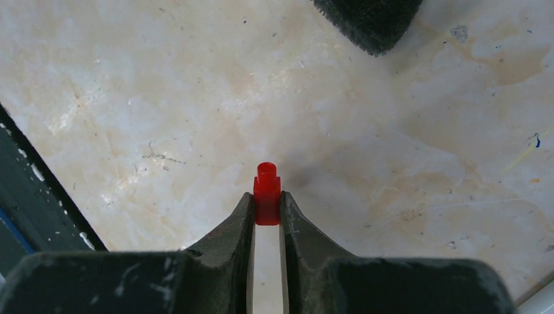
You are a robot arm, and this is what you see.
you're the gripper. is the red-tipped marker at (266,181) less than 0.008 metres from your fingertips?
No.

